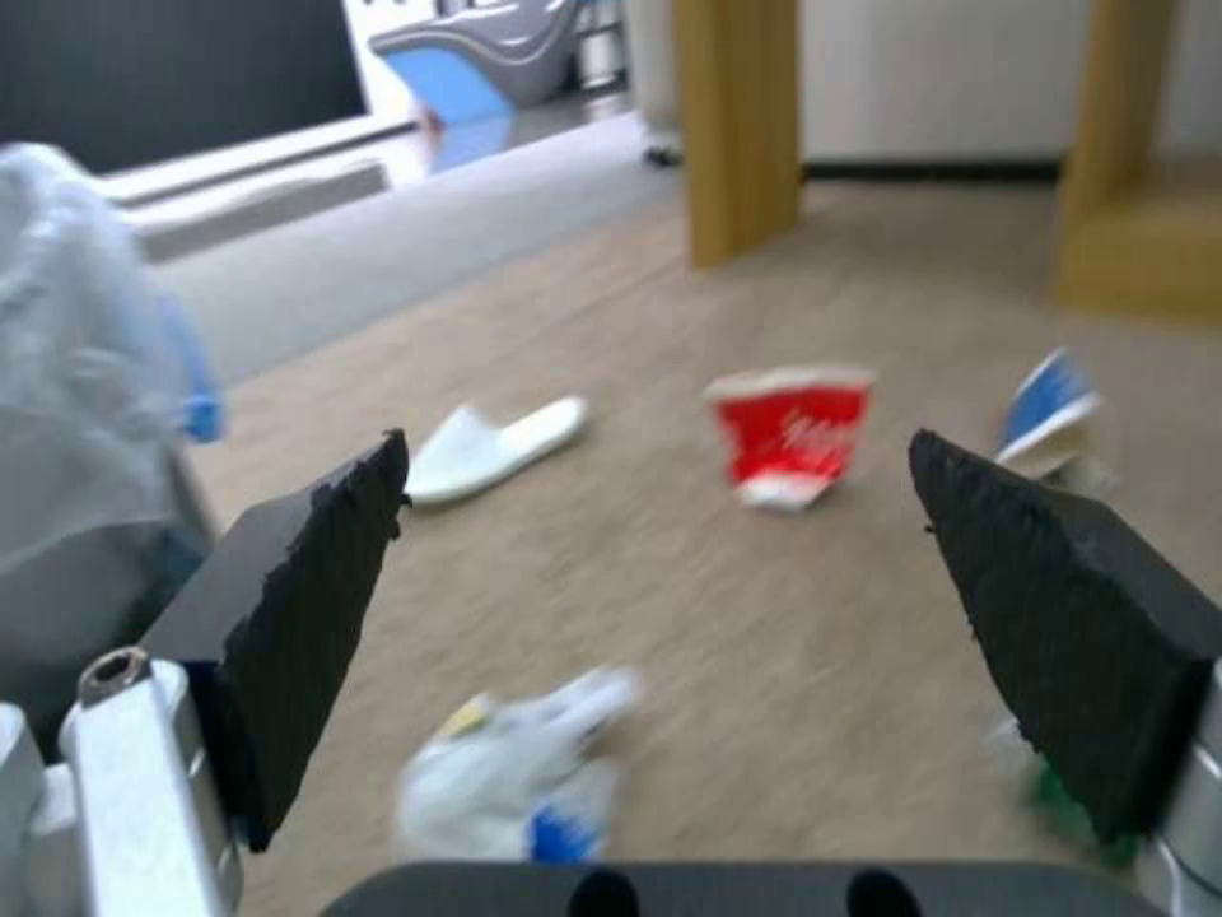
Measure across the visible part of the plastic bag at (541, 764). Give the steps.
True size ≈ 14.3 cm
Opposite edges: (413, 761), (614, 766)
Apparent size = √((614 - 413)² + (766 - 761)²) = 201 px
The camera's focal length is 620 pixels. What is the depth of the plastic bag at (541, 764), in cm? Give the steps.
Depth = focal length · true size / apparent size = 620 · 14.3 / 201 = 44.1 cm
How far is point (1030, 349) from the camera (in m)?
0.805
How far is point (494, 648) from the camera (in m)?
0.572
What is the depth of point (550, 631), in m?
0.576
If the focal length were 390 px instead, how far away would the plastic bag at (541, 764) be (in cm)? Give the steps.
Depth = focal length · true size / apparent size = 390 · 14.3 / 201 = 27.7 cm
